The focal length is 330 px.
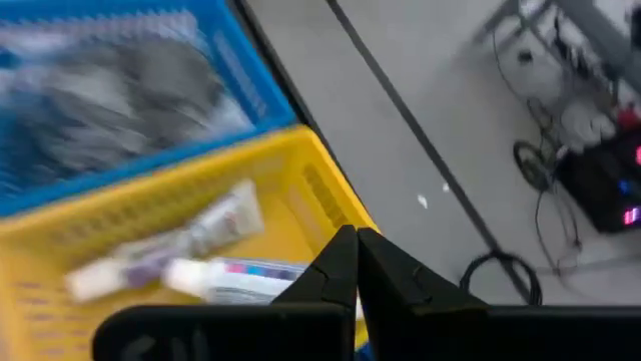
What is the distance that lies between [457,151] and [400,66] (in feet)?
1.971

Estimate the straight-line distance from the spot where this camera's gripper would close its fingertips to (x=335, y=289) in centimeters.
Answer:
4.5

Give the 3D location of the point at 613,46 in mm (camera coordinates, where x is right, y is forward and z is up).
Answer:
(1834, 2072, 863)

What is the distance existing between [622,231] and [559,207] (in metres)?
0.472

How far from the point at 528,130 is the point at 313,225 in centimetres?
242.3

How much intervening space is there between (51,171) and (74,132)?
0.023 meters

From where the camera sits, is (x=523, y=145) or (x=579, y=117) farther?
(x=579, y=117)

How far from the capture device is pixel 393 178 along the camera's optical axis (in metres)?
1.525

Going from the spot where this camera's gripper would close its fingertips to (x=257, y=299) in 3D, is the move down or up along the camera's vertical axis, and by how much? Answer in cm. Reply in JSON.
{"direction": "down", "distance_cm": 4.1}

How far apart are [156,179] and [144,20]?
0.114 meters

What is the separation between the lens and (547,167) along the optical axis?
2.053 metres

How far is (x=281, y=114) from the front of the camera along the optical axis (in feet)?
0.630

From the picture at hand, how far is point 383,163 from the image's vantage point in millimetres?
1542

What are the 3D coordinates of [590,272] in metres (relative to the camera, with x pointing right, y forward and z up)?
(1.447, 1.770, -0.481)

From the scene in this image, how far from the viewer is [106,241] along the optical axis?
163 mm

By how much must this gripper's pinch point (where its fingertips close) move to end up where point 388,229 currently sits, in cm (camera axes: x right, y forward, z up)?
(26.3, 128.0, -17.4)

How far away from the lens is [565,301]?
1.598 m

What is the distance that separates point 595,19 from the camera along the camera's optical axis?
209.7 centimetres

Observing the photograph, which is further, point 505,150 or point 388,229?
point 505,150

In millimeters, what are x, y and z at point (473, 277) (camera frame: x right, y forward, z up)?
(630, 1380, -395)

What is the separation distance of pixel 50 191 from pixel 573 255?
7.375 ft

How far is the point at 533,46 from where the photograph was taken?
2716 millimetres

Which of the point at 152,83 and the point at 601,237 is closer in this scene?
the point at 152,83

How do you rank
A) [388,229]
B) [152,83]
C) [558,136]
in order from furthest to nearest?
[558,136] > [388,229] > [152,83]

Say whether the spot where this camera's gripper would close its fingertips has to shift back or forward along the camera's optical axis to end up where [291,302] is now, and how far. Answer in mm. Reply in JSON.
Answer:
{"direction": "back", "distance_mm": 50}

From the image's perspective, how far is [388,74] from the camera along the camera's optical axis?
1856 mm

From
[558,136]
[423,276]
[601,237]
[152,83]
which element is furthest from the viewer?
[558,136]
